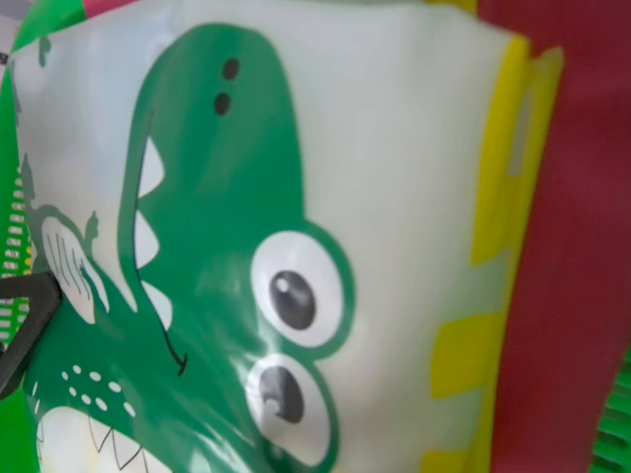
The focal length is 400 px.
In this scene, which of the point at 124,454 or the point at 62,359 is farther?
the point at 62,359

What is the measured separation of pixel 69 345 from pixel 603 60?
0.19 meters

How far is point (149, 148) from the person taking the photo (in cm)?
10.9

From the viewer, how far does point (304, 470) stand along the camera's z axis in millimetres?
87

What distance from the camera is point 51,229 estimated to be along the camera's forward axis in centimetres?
16.3

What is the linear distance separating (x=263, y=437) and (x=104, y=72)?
11.2 centimetres

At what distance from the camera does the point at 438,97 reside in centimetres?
6.7

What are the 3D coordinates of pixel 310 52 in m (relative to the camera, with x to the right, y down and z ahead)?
(-0.002, -0.030, 0.076)

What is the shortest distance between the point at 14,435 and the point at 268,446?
0.694 ft

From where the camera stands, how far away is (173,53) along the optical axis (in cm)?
10.0

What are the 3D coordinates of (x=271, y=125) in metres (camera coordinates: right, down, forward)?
(-0.009, -0.020, 0.083)

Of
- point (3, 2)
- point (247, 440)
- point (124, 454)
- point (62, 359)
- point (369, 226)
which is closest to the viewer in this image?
point (369, 226)

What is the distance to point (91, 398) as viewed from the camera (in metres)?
0.15

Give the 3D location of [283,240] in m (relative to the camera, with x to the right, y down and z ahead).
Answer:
(-0.007, 0.001, 0.083)

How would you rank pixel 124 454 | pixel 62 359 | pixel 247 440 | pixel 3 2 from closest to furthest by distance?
pixel 247 440 → pixel 124 454 → pixel 62 359 → pixel 3 2

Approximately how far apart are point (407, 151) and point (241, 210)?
3.8 centimetres

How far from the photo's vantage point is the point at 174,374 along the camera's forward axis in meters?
0.11

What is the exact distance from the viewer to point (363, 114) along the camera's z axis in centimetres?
7.1

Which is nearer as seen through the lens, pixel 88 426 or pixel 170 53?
pixel 170 53

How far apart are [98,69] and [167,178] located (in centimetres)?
5.1

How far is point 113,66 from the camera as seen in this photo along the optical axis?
4.70 inches

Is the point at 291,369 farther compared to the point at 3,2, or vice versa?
the point at 3,2
